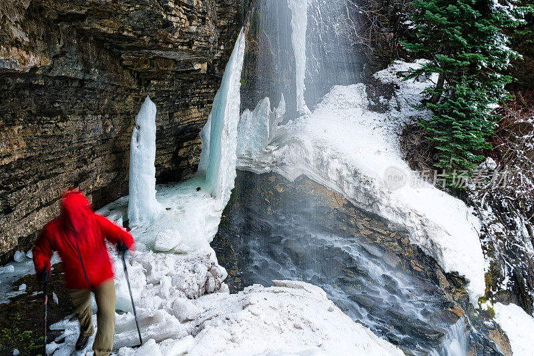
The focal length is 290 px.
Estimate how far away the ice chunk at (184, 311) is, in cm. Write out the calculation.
Edges: (175, 299), (195, 319)
Actual size ≈ 32.6 cm
Apparent size = √((195 − 175)² + (319 − 299)²) = 28 px
Depth = focal length × actual size / apparent size = 290 × 32.6 / 28 = 337.6 cm
